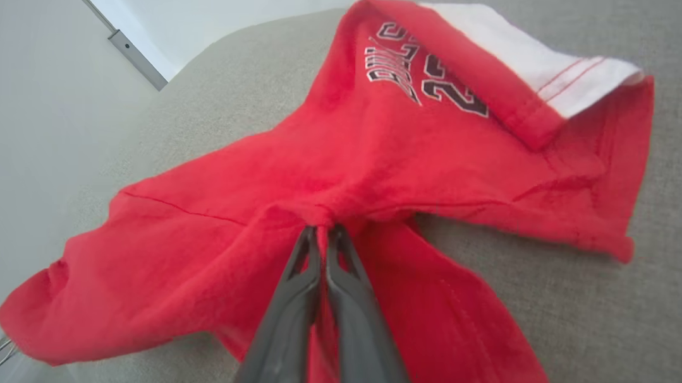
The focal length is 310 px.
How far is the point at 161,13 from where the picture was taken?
0.74 meters

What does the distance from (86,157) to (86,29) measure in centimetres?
34.9

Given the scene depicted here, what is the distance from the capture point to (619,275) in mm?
99

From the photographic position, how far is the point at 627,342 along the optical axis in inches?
3.42

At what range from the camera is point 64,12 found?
0.76m

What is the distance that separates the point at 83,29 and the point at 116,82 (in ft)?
0.49

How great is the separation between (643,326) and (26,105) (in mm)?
1099

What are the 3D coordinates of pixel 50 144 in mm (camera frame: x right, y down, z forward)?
(-759, -125, 767)

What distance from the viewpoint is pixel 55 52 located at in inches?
29.61

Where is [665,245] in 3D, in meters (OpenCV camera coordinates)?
(0.105, 0.017, 0.097)

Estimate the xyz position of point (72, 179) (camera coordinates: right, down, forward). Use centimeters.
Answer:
(-73.0, -3.3, 80.2)

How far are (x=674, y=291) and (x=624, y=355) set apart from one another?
2.5cm

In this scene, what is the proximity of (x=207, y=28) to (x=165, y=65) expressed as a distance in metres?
0.30

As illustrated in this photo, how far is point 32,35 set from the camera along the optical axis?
0.71 meters

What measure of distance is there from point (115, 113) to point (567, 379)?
1.13 m

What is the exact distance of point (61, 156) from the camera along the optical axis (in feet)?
2.59

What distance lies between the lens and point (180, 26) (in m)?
0.75

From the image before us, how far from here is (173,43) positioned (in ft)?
2.66
